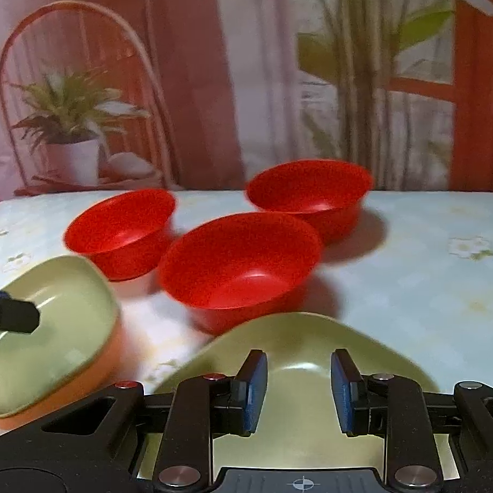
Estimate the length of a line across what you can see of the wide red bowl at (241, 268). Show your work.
Real size ≈ 11.4 cm
Edges: (167, 292), (321, 244)
Size in pixels = √((321 - 167)² + (292 - 244)²) = 161 px
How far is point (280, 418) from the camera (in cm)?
22.2
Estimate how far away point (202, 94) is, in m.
0.514
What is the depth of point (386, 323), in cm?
28.6
